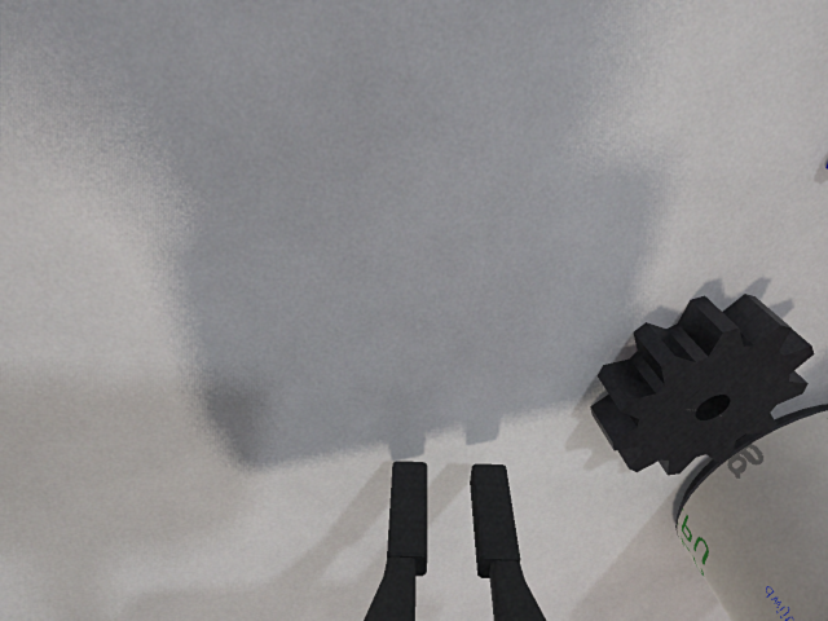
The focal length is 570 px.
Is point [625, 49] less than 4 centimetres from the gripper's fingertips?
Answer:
No
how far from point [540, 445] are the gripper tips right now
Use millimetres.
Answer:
28 millimetres
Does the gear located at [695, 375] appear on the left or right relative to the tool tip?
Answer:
Right
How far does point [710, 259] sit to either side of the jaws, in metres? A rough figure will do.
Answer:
Right 0.05 metres
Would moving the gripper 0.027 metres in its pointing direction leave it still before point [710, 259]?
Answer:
No
